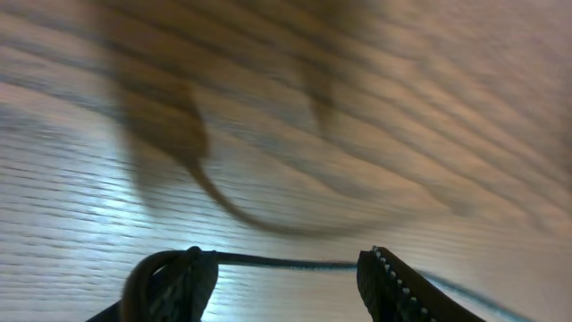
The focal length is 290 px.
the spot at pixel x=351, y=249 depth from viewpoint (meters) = 0.160
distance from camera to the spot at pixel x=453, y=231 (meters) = 0.184
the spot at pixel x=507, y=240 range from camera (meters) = 0.207
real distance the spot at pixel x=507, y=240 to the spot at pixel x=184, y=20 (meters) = 0.246
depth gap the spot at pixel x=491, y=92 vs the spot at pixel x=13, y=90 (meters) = 0.065
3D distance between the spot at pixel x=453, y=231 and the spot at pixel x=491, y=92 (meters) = 0.087
